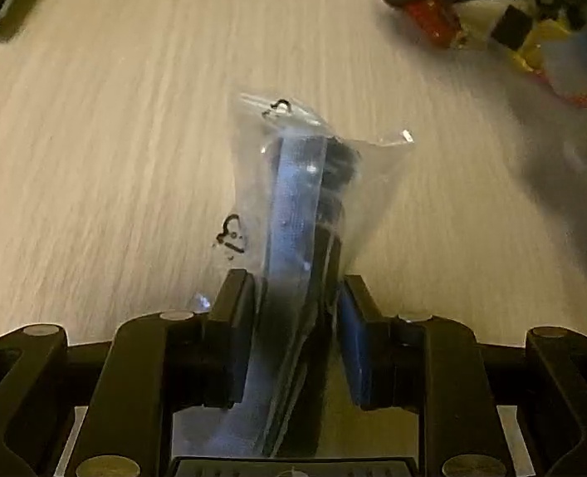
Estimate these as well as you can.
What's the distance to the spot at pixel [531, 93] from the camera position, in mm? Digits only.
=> 288
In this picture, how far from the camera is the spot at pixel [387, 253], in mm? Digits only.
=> 206
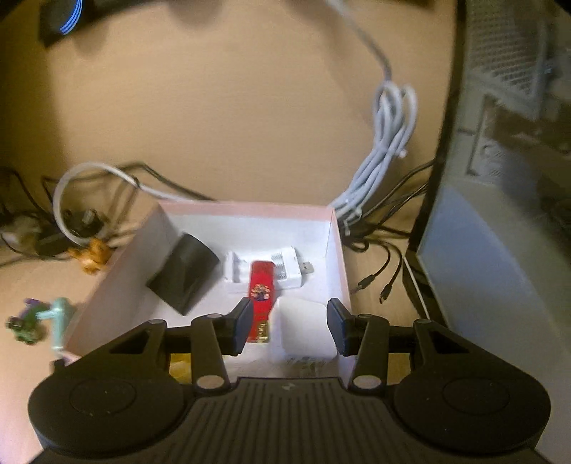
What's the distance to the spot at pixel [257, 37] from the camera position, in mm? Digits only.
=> 220
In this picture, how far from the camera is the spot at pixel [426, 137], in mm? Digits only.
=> 268
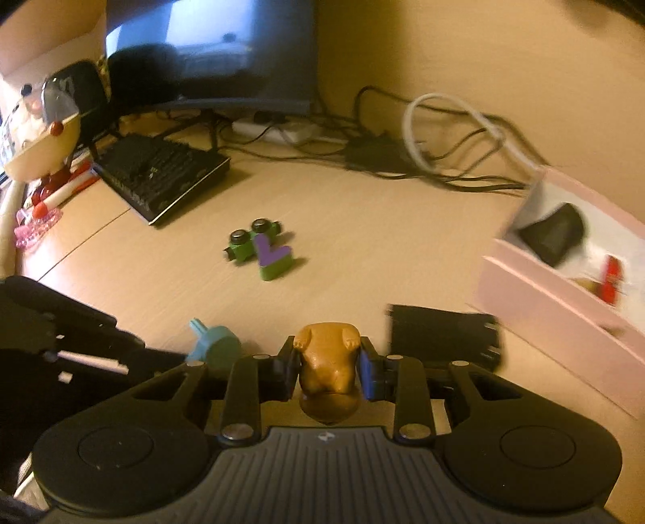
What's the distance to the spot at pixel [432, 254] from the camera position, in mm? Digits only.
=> 270
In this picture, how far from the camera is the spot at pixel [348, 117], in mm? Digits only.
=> 450
